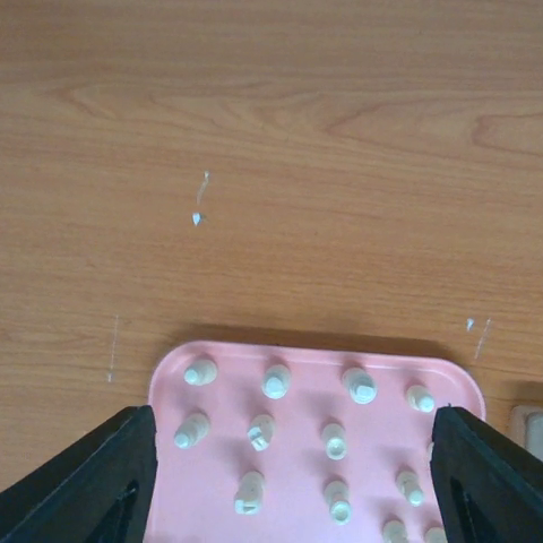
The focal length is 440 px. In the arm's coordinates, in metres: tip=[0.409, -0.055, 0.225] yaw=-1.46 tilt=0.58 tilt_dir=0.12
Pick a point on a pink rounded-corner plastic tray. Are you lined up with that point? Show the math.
Pink rounded-corner plastic tray: at (388, 434)
Where the gripper would land: (298, 368)
Gap right in the image ≈ 0.060 m
Gap up in the image ≈ -0.044 m
Image right, in the arm's axes = (cos(yaw), sin(yaw)) = (cos(-1.46), sin(-1.46)) = (0.111, -0.994)
Image up, in the arm's axes = (-sin(yaw), cos(yaw)) = (0.994, 0.111)
Move = gap right × image right + gap up × image up = 0.060 × (0.111, -0.994) + (-0.044) × (0.994, 0.111) = (-0.037, -0.065) m
Goal = tip + move = (0.409, -0.055) + (-0.037, -0.065) = (0.372, -0.120) m
Length of the move = √((-0.037)² + (-0.065)²) = 0.075 m
Lined up (within 0.02 m)? 0.075 ≥ 0.02, so no
